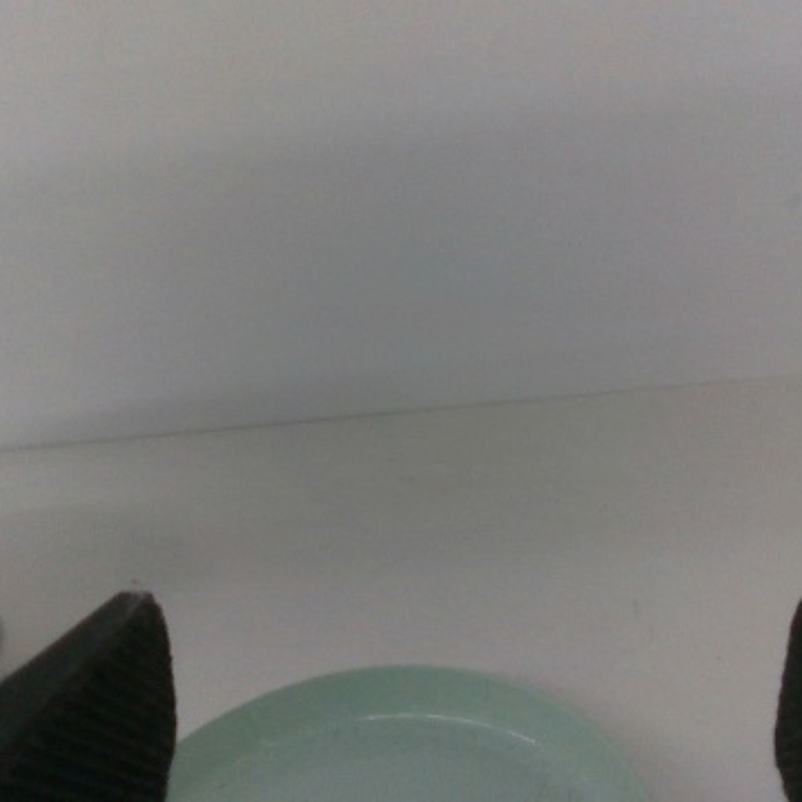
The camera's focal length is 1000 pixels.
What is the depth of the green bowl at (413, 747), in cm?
36.5
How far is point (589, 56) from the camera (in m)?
0.570
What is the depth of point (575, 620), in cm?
44.0
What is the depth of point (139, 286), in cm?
63.2
